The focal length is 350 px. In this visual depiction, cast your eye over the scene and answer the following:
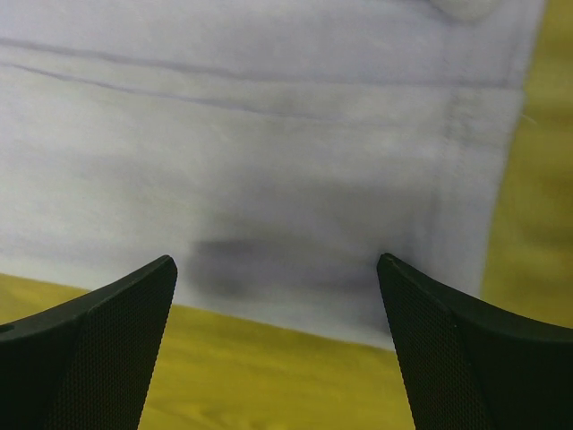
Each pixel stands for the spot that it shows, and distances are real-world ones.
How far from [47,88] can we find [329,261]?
5.65 inches

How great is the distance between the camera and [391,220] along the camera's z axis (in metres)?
0.15

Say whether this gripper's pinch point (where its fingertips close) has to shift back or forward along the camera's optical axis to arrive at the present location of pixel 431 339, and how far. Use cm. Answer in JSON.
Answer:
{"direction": "back", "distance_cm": 5.4}

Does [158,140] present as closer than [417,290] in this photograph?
No

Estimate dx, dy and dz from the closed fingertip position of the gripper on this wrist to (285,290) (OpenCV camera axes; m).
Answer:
(0.004, 0.015, 0.017)

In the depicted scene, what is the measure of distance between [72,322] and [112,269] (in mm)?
104

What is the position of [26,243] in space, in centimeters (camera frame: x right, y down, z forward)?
(-13.7, 1.4, 18.1)

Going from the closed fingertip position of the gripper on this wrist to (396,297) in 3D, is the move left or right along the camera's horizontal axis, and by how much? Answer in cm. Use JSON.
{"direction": "right", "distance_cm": 4.5}

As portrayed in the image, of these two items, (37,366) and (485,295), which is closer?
(37,366)

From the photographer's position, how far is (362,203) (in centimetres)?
14.5

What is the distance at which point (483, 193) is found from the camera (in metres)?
0.14

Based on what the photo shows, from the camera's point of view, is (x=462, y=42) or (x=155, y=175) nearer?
(x=462, y=42)

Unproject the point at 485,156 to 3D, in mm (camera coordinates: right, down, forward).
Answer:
(74, -23, 131)

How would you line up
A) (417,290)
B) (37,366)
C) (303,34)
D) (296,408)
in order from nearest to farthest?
(37,366), (417,290), (303,34), (296,408)

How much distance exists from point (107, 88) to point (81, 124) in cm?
2.2

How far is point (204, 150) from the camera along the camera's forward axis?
0.15 m

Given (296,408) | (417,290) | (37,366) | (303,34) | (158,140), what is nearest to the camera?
(37,366)

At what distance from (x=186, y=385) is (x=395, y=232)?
14.6 cm

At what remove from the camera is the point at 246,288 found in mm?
169

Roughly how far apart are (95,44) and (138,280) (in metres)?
0.10

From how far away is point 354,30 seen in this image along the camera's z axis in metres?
0.12

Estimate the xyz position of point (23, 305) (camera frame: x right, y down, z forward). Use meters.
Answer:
(-0.152, 0.051, 0.198)

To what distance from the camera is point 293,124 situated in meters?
0.14

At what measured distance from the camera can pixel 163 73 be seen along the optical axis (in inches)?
5.49

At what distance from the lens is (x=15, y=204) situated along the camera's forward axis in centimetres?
17.4

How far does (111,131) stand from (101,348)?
97 millimetres

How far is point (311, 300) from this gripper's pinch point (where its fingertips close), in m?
0.03
